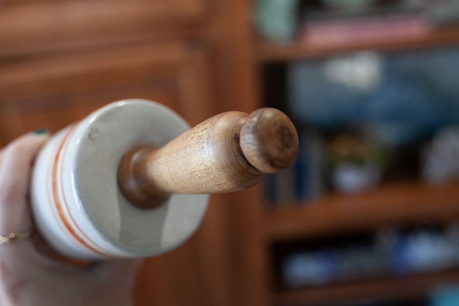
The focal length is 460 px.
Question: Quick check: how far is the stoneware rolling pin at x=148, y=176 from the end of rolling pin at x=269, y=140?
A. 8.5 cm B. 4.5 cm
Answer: A. 8.5 cm

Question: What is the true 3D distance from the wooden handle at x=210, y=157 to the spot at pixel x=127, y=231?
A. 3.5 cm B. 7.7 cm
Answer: B. 7.7 cm

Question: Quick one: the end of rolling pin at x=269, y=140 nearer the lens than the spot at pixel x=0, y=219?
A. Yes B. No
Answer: A. Yes

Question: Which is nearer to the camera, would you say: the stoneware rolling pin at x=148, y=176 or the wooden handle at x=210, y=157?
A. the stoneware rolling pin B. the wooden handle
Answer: B. the wooden handle

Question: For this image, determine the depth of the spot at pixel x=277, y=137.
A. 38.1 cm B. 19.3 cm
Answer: B. 19.3 cm

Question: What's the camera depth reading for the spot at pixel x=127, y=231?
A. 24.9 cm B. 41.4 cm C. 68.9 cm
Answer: A. 24.9 cm

